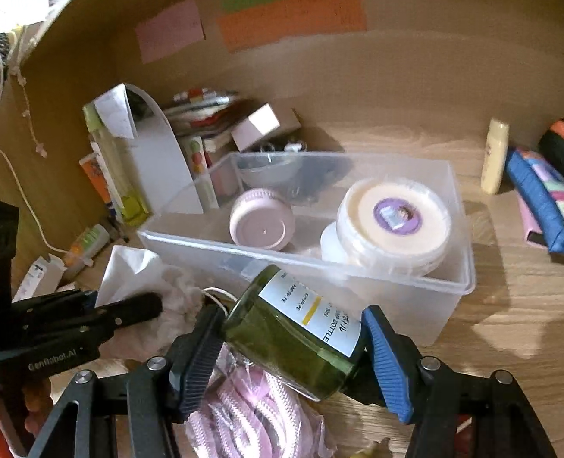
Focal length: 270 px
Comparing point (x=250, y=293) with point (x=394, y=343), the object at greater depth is point (x=250, y=293).
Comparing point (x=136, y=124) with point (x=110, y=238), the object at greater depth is point (x=110, y=238).
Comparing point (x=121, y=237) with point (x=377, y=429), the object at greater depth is point (x=121, y=237).
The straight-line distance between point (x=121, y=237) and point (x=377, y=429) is forty-two centimetres.
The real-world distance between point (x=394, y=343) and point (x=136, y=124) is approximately thirty-nine centimetres.
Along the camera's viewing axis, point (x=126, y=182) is thirty-seven centimetres out.
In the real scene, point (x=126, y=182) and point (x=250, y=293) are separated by thirty-eight centimetres, point to point.
